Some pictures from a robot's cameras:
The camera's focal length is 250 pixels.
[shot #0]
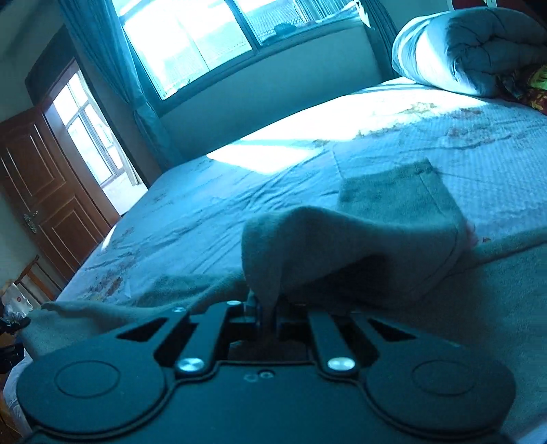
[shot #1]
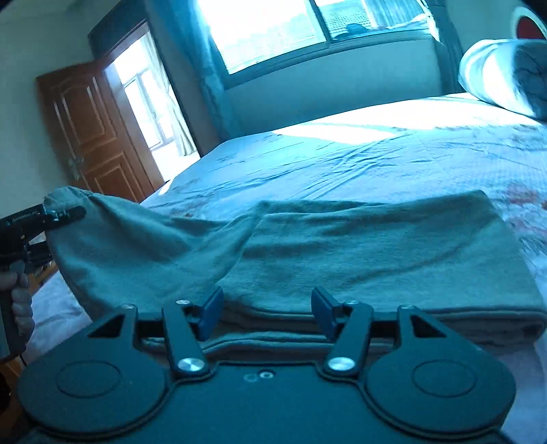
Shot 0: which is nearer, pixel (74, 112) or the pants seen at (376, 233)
the pants seen at (376, 233)
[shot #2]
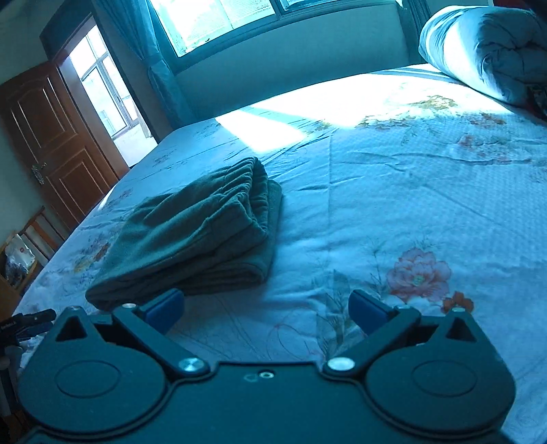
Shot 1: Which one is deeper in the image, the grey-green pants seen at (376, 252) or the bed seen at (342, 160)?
the bed
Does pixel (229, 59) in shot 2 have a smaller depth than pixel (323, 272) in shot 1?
no
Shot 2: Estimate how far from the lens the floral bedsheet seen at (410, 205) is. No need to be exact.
263 mm
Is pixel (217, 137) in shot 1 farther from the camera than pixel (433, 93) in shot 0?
yes
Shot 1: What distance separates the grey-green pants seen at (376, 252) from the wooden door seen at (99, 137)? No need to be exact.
2491 mm
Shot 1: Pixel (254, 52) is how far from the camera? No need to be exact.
1633 mm
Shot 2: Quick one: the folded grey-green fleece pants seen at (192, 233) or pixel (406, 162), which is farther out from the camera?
pixel (406, 162)
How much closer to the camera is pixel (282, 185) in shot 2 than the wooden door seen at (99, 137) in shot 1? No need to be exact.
1443 mm
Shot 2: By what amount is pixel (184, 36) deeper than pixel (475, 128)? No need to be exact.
1126 mm
